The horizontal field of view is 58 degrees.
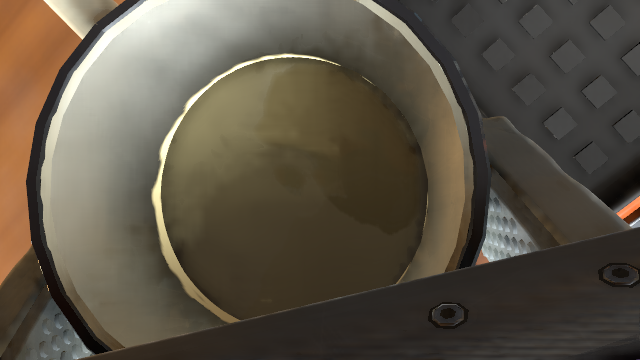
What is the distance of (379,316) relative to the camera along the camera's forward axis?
0.233 ft

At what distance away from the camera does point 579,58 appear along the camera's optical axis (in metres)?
0.242

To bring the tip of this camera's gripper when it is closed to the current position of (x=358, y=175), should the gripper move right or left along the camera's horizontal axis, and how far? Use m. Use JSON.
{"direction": "right", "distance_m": 0.024}

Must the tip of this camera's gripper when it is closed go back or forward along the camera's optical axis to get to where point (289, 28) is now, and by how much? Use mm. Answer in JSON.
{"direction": "back", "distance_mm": 37}

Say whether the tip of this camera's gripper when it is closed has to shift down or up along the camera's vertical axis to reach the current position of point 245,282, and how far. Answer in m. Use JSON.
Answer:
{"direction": "down", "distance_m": 0.040}

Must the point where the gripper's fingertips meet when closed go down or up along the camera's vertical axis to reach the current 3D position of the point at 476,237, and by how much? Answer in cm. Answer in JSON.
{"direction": "down", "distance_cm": 1.8}

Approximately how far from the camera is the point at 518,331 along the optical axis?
63 mm

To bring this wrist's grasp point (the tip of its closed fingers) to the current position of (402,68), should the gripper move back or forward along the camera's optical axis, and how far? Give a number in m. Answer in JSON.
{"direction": "back", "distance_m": 0.052}

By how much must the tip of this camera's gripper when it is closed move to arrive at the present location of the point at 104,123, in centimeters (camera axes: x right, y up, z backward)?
(-3.9, 0.7, 4.9)

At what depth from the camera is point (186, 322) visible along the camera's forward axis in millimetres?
151

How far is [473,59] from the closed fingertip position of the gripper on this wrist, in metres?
0.114

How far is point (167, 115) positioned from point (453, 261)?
0.098m

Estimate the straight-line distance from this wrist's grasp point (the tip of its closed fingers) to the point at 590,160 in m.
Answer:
0.144

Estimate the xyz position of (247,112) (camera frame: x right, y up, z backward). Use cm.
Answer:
(-2.2, 2.0, -17.4)

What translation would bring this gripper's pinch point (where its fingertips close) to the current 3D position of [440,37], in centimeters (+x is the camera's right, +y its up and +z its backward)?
(6.6, 5.6, -6.8)

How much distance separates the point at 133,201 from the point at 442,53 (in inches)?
3.76

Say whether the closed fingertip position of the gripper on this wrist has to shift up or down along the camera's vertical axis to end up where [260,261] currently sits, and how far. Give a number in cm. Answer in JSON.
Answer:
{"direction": "down", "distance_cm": 3.3}

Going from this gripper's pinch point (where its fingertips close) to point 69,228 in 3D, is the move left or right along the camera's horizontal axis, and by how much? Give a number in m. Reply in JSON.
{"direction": "left", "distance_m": 0.041}

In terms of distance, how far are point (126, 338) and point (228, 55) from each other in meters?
0.082

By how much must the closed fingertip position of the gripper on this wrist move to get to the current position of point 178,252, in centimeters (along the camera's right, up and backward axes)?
(-3.3, -3.0, 0.0)
